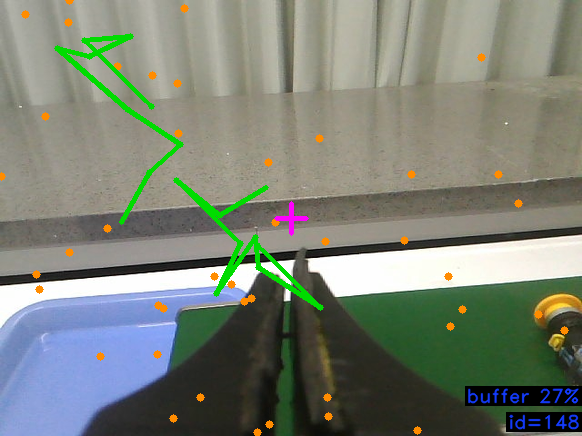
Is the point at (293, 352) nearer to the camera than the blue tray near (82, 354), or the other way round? The point at (293, 352)
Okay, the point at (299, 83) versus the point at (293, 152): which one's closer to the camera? The point at (293, 152)
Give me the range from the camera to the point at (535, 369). 35 cm
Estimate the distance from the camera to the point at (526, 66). 116 cm
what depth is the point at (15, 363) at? 46 cm
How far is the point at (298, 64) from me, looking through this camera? 110 cm
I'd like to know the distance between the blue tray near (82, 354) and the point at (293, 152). 43 cm
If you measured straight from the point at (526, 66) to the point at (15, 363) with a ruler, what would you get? 124 cm
